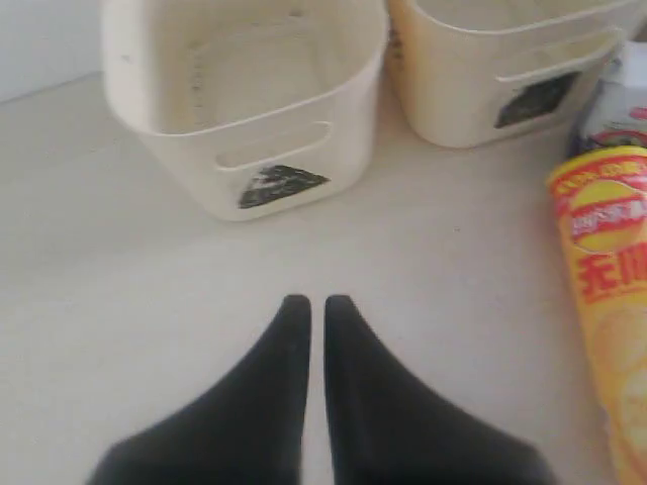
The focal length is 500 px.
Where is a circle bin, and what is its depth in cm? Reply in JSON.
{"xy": [250, 95], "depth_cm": 49.8}
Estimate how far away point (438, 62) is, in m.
0.322
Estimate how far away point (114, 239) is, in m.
0.456
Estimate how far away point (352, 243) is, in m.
0.412
